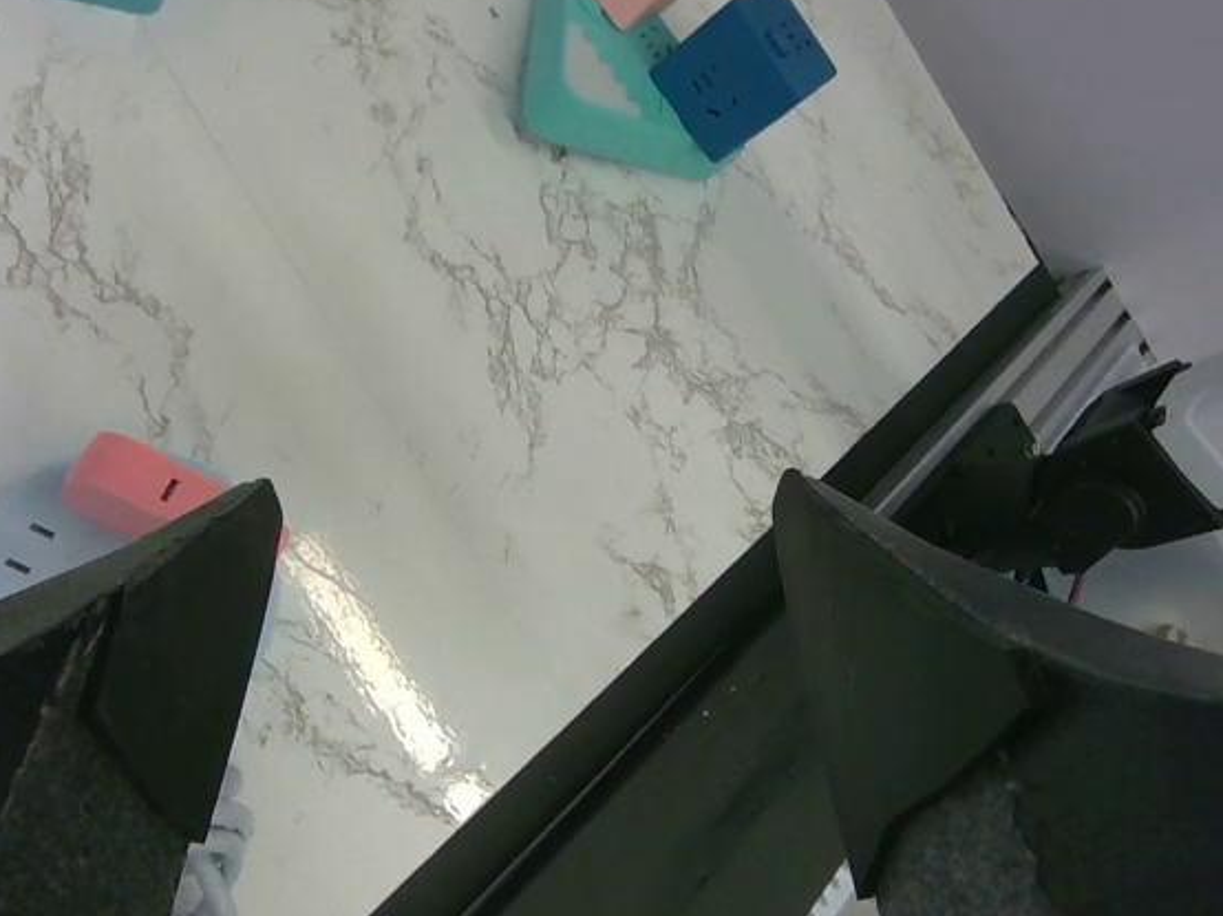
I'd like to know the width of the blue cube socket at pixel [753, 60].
approx. 7.7 centimetres
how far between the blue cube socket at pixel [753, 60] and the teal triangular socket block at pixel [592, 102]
approx. 7.9 centimetres
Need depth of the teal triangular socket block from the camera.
approx. 41.4 centimetres
